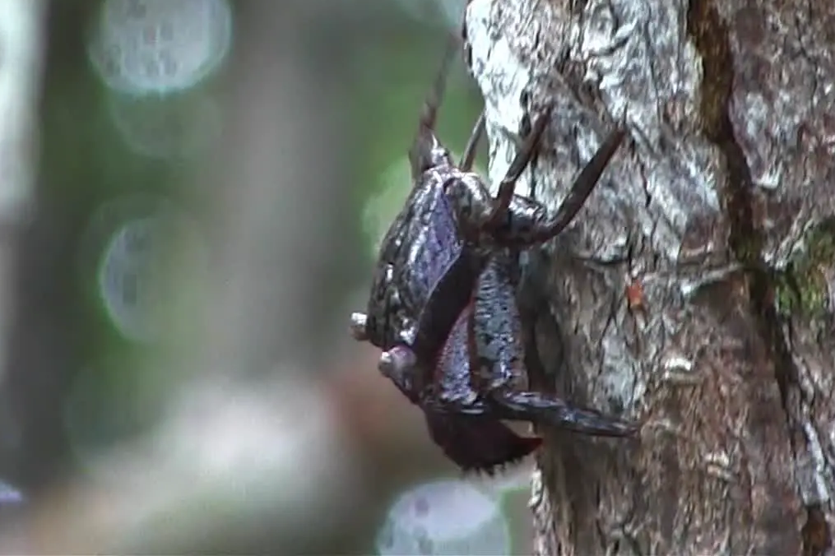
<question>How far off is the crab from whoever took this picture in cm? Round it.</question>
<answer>18 cm</answer>
